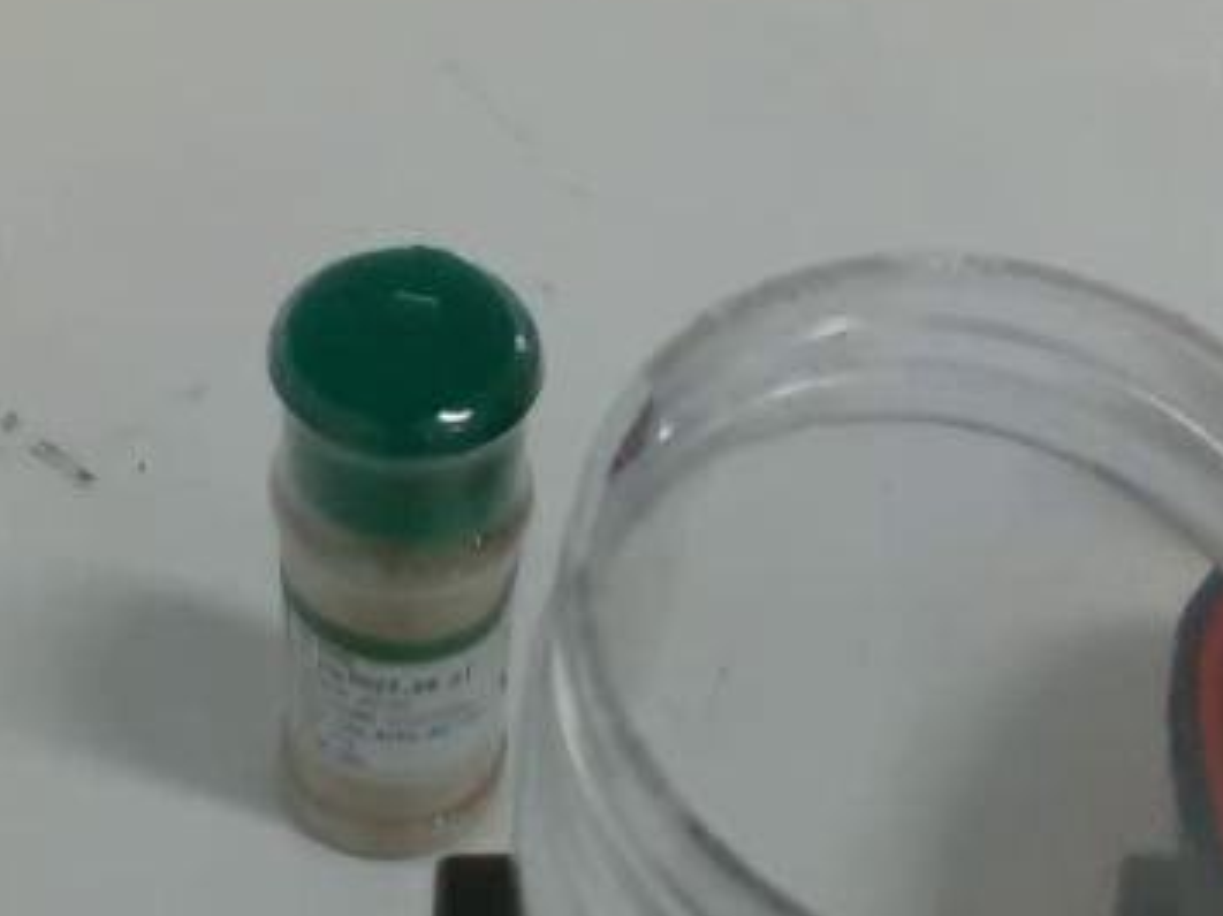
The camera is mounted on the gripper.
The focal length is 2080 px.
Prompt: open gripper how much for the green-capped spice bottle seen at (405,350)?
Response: 3.4cm.

